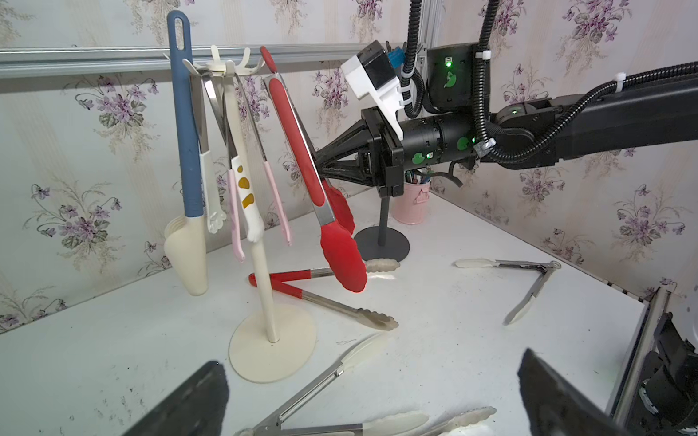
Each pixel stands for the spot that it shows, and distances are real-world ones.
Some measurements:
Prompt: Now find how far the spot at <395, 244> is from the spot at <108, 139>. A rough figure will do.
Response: 0.58 m

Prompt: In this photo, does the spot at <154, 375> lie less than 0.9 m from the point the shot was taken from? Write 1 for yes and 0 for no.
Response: 1

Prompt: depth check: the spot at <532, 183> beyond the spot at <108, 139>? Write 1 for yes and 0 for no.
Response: 1

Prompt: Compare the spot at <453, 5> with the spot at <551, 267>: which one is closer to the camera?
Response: the spot at <551, 267>

